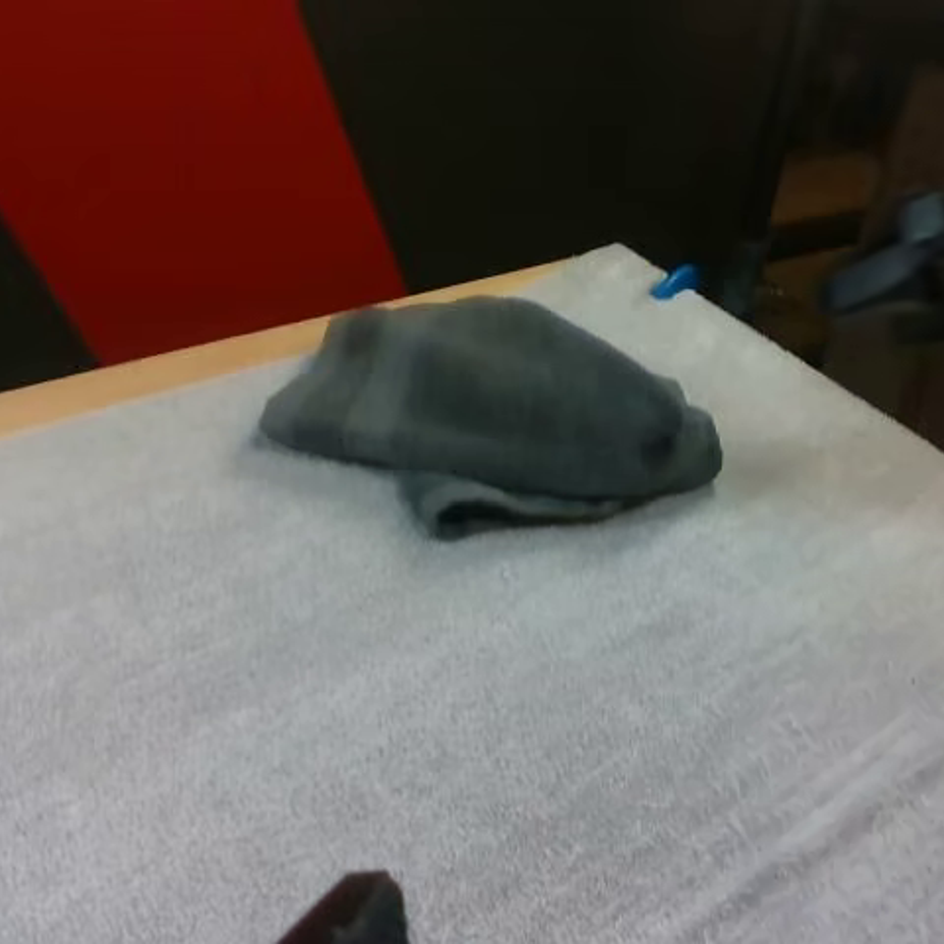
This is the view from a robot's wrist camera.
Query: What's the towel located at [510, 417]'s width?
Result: 7.9 inches
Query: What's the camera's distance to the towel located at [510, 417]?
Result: 25.5 inches
